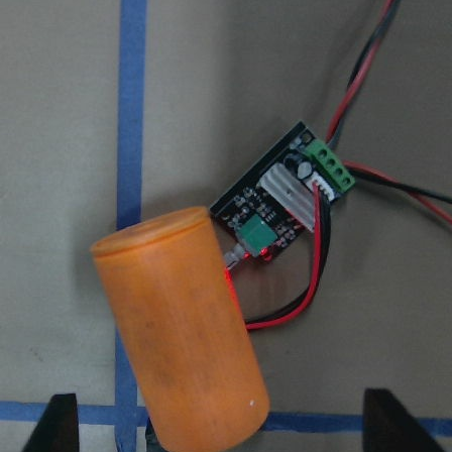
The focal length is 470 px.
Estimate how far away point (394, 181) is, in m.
0.194
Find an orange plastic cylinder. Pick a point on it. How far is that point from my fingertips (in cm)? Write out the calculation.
Where the fingertips would meet: at (216, 401), depth ≈ 16.0 cm
Orange plastic cylinder: at (160, 266), depth ≈ 15.9 cm
Forward = object depth - fingertip depth = 15.9 - 16.0 = -0.1 cm
Right of the fingertips ≈ -1.9 cm
Down from the fingertips ≈ -4.6 cm
Straight-line distance = sqrt(forward^2 + right^2 + down^2) = sqrt((-0.1)^2 + (-1.9)^2 + (-4.6)^2) = 5.0 cm
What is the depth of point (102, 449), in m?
0.224
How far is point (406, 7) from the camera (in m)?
0.182
